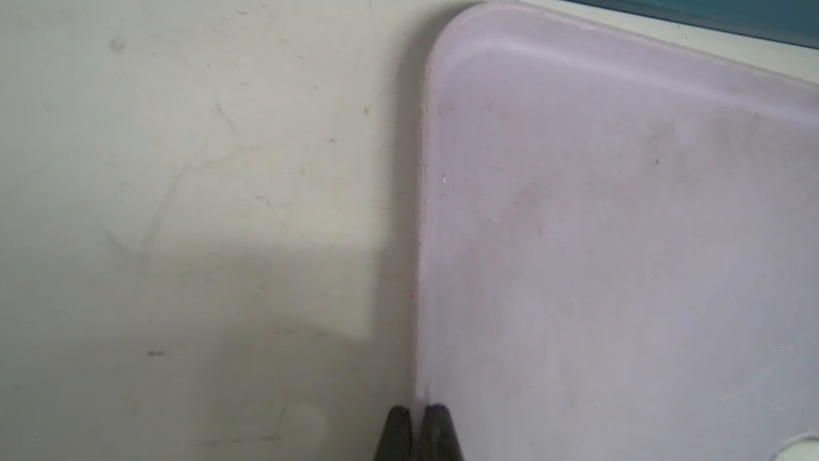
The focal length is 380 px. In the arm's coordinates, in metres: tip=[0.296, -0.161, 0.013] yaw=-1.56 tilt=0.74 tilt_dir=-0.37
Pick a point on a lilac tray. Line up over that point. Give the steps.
Lilac tray: pixel (673, 204)
Going straight down, the gripper lands at: (408, 418)
Gap right in the image: about 0.094 m
Gap up in the image: about 0.057 m
Image right, in the arm's axes = (cos(yaw), sin(yaw)) = (cos(-1.56), sin(-1.56)) = (0.011, -1.000)
Image up, in the arm's axes = (-sin(yaw), cos(yaw)) = (1.000, 0.011)
Move = gap right * image right + gap up * image up = 0.094 * (0.011, -1.000) + 0.057 * (1.000, 0.011) = (0.058, -0.093) m
New position = tip + move = (0.296, -0.161) + (0.058, -0.093) = (0.354, -0.254) m
Length of the move = sqrt(0.058^2 + (-0.093)^2) = 0.110 m
Lined up already (within 0.02 m)? 0.110 >= 0.02, so no
